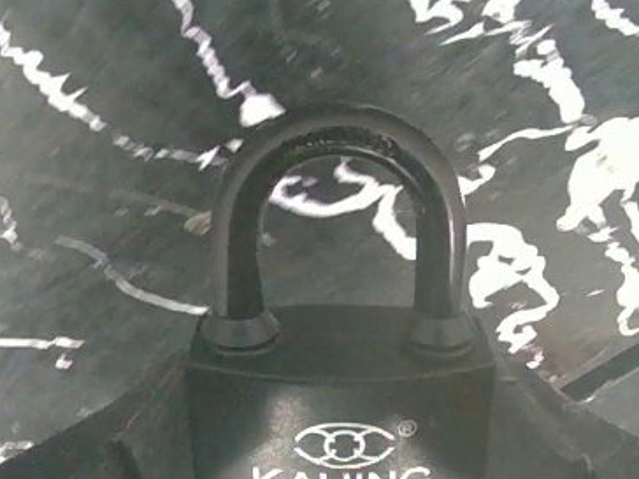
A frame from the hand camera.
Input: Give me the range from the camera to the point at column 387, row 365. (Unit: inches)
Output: 5.0 in from the camera.
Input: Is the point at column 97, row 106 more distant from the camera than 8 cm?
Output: Yes.
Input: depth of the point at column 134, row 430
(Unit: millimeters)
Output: It's 100 mm away.
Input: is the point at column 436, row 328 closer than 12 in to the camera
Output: Yes.
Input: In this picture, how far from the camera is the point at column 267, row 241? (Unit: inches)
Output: Roughly 7.2 in from the viewpoint.
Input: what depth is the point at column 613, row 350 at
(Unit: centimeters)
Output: I'd say 27.2 cm.
